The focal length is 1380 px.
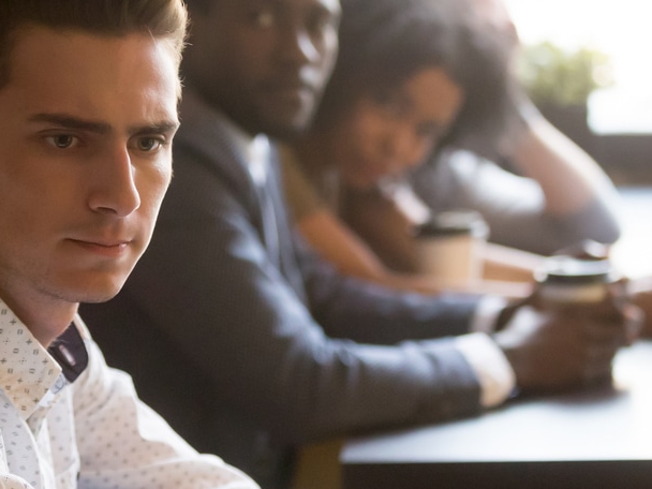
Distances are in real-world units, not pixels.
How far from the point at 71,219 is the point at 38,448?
22cm

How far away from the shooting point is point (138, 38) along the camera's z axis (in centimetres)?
109

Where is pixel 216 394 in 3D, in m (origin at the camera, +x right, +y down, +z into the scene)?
(-0.15, 0.20, 1.84)

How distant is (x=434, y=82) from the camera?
2.61 meters

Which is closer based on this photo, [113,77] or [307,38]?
[113,77]

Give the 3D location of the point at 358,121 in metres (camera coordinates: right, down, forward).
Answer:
(0.06, -0.23, 2.60)

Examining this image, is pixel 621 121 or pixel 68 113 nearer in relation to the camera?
pixel 68 113

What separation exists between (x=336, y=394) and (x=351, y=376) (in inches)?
1.2

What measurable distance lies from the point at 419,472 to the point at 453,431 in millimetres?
156

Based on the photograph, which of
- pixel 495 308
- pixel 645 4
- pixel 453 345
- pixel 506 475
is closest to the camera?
pixel 506 475

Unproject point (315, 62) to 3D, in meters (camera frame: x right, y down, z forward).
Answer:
(-0.02, -0.28, 2.10)

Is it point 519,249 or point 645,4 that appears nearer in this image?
point 519,249

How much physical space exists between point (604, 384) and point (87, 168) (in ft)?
3.55

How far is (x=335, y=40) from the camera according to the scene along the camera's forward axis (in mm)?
2293

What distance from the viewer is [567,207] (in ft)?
9.98

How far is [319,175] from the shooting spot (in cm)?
268

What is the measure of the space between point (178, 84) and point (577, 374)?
964 mm

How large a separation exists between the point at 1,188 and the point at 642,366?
1.23 meters

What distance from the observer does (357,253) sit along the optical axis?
252cm

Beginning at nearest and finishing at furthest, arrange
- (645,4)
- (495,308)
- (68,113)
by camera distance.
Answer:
(68,113), (495,308), (645,4)

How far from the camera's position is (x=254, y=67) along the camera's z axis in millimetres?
2043

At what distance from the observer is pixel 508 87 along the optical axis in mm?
2924

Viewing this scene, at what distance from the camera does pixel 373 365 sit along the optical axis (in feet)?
5.96
